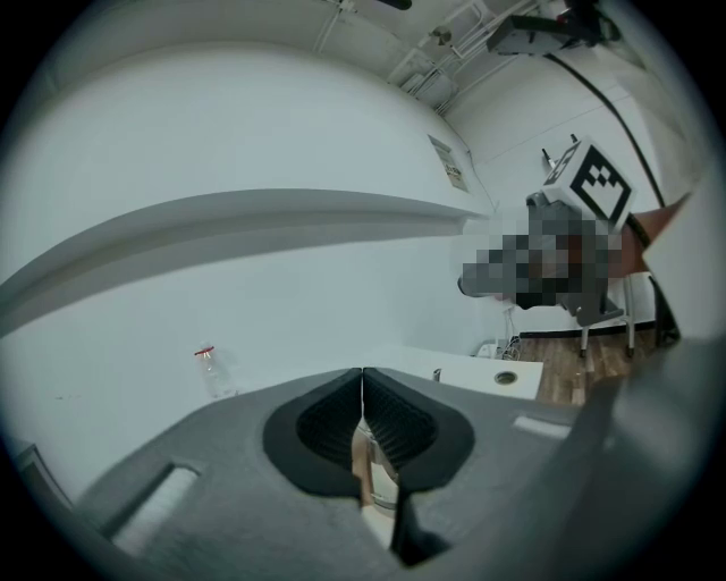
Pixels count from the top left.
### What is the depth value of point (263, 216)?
56.0 cm.

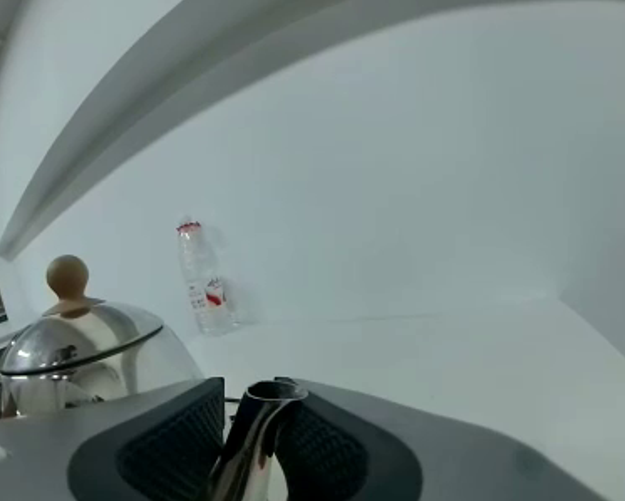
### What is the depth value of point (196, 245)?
61.0 cm.

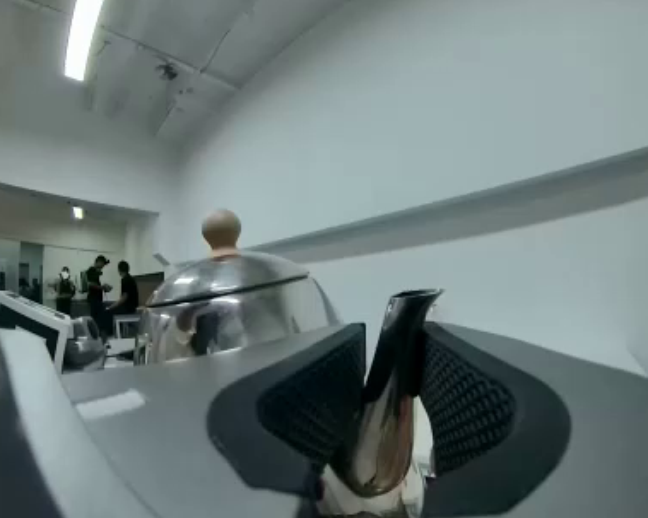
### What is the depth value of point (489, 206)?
88.8 cm.

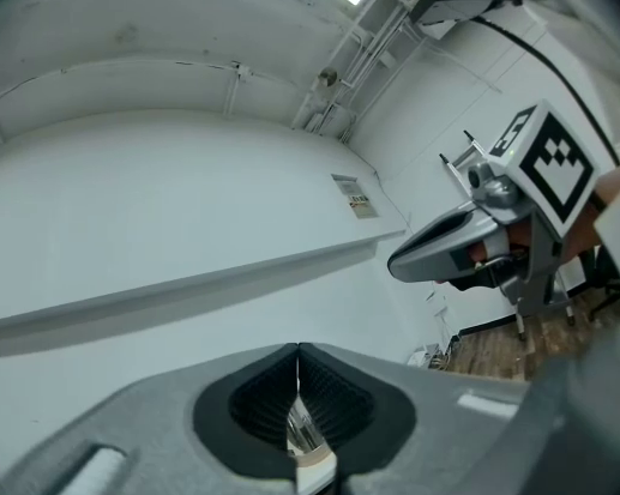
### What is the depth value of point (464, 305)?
156.7 cm.

